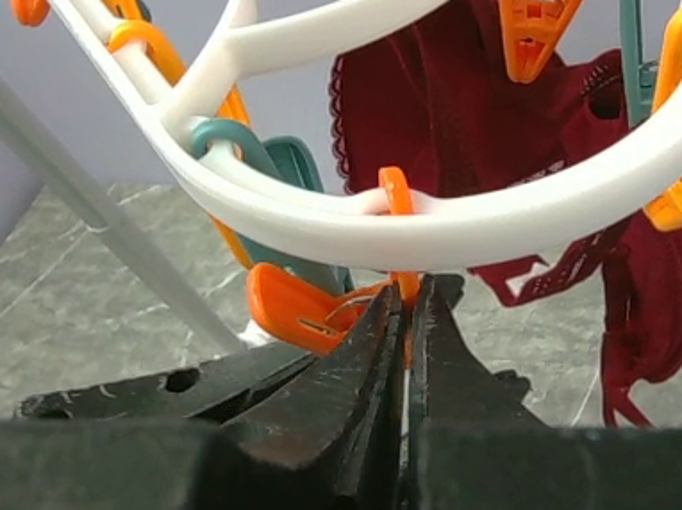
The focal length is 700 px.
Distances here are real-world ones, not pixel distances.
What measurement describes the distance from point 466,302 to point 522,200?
0.537 meters

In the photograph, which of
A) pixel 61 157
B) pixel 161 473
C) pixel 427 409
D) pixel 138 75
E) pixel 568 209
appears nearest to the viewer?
pixel 161 473

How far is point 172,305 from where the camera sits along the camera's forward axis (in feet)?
1.832

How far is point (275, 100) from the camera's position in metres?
0.695

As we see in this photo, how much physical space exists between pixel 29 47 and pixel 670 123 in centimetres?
77.1

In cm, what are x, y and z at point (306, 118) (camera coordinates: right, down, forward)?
(-3.3, -13.5, 69.9)

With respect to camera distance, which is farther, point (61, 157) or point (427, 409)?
point (61, 157)

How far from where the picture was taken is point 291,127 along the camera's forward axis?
0.721 meters

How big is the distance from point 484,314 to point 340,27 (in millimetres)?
504

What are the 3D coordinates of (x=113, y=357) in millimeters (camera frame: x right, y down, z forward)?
(-228, 103, 753)

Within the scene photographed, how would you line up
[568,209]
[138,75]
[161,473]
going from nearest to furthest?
1. [161,473]
2. [568,209]
3. [138,75]

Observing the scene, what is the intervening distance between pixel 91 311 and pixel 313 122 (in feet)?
1.060

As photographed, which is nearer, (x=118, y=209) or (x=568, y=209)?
(x=568, y=209)

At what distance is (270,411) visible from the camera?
0.087 metres

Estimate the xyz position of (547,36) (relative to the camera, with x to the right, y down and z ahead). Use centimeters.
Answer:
(6.4, -6.8, 20.8)

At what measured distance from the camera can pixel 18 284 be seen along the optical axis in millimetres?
871

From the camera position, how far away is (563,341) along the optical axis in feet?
1.912

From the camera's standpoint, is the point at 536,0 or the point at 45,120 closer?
the point at 536,0

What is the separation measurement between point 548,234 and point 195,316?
1.600ft

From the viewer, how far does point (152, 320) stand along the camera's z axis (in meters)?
0.763

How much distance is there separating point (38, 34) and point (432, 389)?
0.755m

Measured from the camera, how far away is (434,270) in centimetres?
11.5

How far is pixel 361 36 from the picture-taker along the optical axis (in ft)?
0.498
